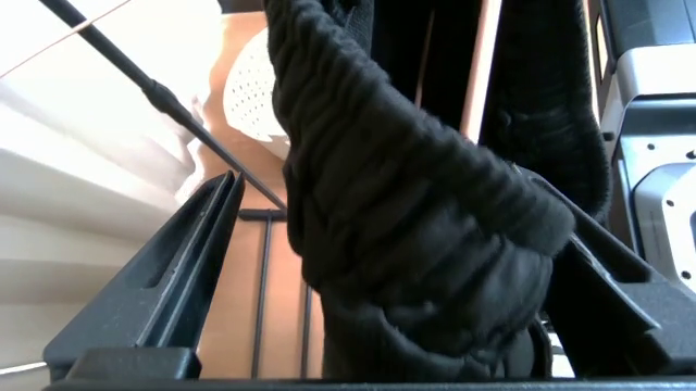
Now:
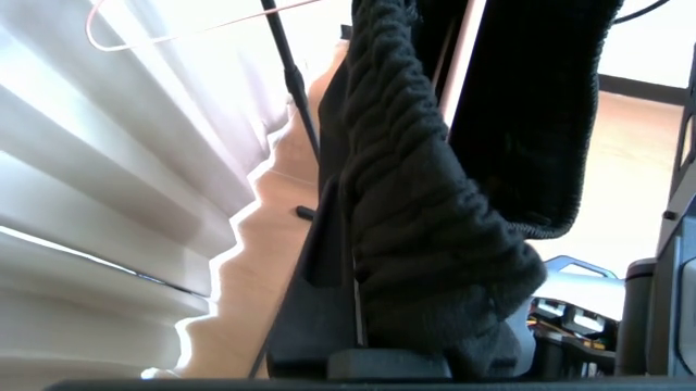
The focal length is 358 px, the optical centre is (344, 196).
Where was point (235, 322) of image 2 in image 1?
[218, 349]
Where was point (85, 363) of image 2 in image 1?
out of view
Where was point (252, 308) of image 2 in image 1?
[231, 330]
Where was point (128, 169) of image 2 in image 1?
[16, 256]
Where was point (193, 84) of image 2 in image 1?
[59, 126]
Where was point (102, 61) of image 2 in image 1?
out of view
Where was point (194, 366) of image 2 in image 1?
out of view
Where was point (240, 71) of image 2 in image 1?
[115, 90]
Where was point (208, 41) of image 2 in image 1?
[54, 72]
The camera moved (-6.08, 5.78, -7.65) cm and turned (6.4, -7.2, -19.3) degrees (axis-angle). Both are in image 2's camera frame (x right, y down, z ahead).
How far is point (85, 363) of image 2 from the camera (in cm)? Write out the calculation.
In image 1: out of view, so can't triangulate
Estimated depth: about 88.8 cm
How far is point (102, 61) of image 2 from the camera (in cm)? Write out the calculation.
In image 1: out of view, so can't triangulate
Estimated depth: about 73.8 cm
